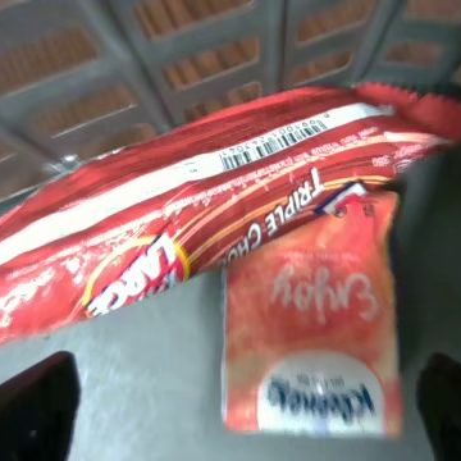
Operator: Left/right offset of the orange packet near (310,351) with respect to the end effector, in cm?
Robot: right 1.9 cm
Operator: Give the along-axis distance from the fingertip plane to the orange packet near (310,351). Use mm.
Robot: 18 mm
